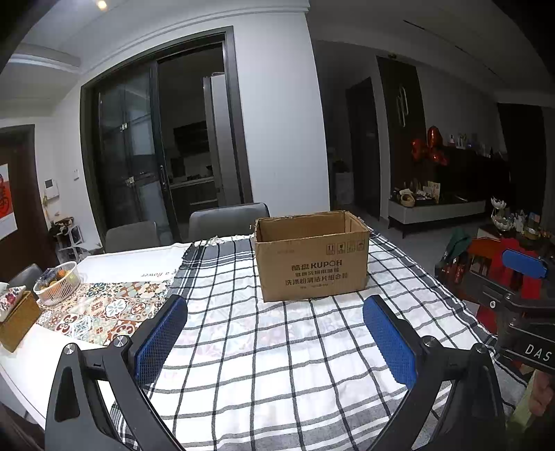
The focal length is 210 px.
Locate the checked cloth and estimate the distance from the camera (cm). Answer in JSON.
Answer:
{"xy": [271, 347], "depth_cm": 34.0}

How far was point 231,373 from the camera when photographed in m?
0.290

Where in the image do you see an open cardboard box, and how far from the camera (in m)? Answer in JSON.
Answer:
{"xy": [312, 257], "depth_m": 0.407}

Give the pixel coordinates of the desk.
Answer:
[21, 361]

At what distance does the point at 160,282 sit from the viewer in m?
0.579

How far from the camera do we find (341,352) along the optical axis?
0.307 metres

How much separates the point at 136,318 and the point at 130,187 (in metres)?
1.597

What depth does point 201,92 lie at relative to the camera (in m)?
2.876

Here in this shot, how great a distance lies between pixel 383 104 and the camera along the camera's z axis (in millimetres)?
2035

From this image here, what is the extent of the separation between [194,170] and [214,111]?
2.275 meters

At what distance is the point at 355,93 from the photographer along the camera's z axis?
2634 mm

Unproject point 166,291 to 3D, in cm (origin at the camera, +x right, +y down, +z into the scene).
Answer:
(-30.5, 15.4, 52.9)

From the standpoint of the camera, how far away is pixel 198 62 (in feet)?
8.506

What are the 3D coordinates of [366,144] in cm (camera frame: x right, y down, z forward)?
(137.7, -137.4, 278.1)

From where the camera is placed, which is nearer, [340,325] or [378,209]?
[340,325]

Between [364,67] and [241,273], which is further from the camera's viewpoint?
[364,67]

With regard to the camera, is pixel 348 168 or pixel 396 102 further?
pixel 348 168

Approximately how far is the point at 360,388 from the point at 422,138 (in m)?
2.988

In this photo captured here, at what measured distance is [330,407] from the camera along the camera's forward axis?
8.49 inches

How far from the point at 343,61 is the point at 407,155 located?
188.9 cm
